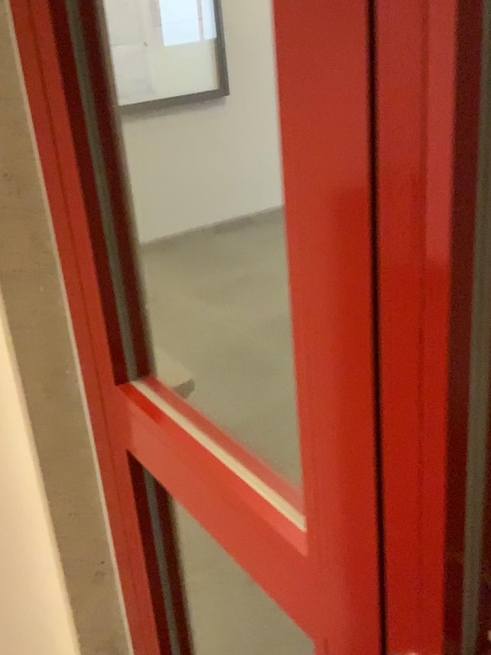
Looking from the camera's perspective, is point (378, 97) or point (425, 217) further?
point (425, 217)

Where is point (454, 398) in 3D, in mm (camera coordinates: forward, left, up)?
(486, -131, -44)

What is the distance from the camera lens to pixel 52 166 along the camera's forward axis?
91 cm

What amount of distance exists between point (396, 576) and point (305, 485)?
116 millimetres

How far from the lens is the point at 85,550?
1.23m

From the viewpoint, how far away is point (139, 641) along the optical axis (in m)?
1.26

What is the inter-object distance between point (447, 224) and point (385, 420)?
126 millimetres

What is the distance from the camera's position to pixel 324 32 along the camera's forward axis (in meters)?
0.44

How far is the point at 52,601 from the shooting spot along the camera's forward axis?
4.56 ft

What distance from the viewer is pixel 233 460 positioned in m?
0.80

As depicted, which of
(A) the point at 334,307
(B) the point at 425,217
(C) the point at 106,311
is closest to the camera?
(B) the point at 425,217

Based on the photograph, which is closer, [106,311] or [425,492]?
[425,492]

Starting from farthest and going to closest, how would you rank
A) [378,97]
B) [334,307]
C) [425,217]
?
[334,307], [425,217], [378,97]

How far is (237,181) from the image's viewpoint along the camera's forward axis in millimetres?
1325

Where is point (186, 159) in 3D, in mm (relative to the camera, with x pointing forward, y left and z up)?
(1273, 97, 278)

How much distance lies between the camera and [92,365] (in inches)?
40.9

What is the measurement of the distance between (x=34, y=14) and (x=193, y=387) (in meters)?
0.77

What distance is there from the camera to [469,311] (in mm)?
456

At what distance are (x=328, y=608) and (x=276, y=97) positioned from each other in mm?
421

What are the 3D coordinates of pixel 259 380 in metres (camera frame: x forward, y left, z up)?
(1.47, -0.03, -0.10)

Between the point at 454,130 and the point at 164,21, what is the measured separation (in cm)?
88

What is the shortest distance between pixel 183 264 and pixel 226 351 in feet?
0.65
